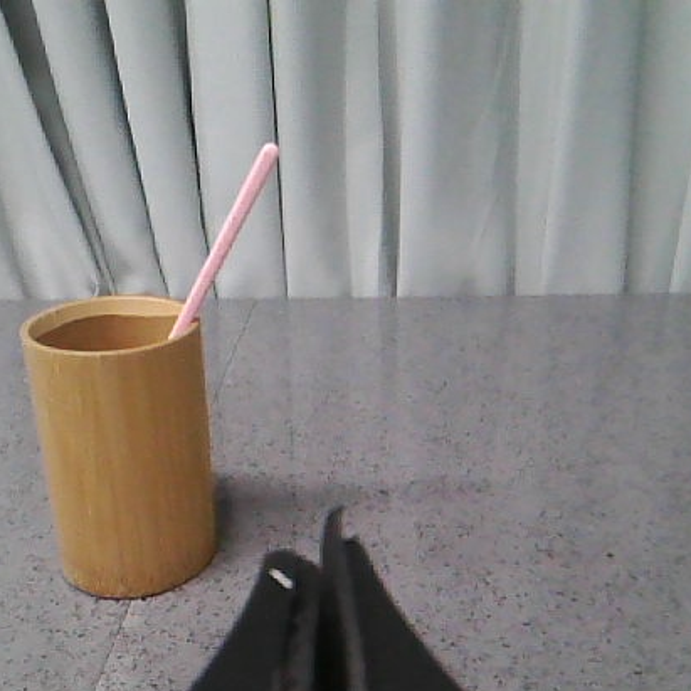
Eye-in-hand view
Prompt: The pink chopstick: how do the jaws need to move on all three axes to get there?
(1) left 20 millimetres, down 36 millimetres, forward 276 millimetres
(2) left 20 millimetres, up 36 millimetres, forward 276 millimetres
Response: (2) left 20 millimetres, up 36 millimetres, forward 276 millimetres

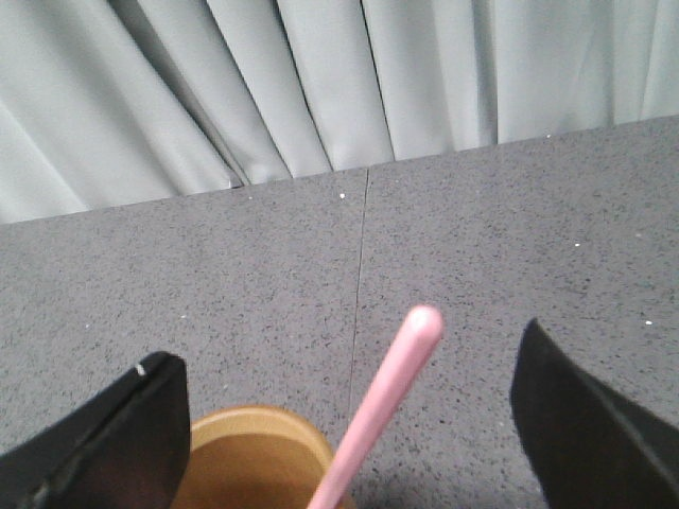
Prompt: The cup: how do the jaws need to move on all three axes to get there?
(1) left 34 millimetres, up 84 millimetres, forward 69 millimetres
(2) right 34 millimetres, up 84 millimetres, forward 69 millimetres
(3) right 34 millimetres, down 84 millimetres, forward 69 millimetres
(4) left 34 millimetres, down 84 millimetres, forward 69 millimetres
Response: (4) left 34 millimetres, down 84 millimetres, forward 69 millimetres

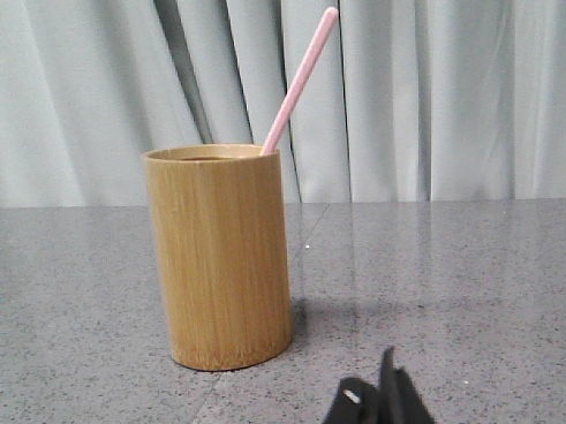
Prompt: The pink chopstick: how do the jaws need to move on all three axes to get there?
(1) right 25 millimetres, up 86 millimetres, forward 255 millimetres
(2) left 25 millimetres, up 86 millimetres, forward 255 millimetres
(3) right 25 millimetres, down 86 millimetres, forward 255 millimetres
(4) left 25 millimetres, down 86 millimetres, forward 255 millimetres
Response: (2) left 25 millimetres, up 86 millimetres, forward 255 millimetres

